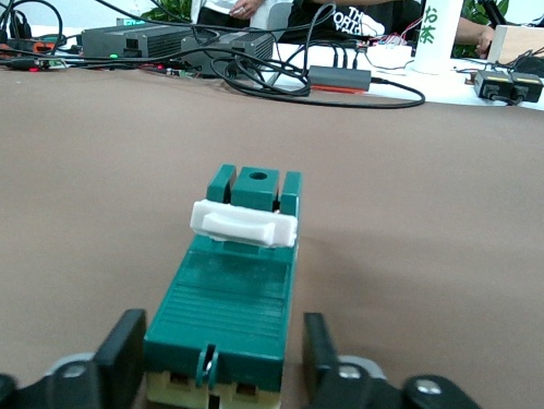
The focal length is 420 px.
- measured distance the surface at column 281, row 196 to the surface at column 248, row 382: 8.0 cm.
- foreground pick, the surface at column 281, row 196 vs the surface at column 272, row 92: The surface at column 281, row 196.
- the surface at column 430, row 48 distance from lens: 87.8 cm.
